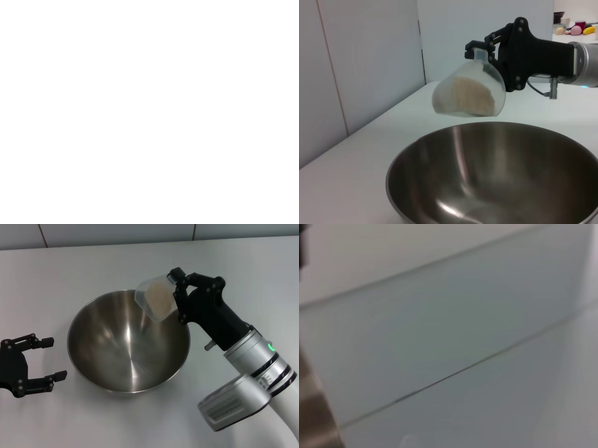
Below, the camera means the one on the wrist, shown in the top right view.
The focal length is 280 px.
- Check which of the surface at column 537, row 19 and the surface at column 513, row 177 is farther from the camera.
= surface at column 537, row 19
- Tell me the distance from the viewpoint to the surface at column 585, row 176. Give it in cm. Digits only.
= 30.4
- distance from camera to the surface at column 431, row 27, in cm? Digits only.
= 88.6
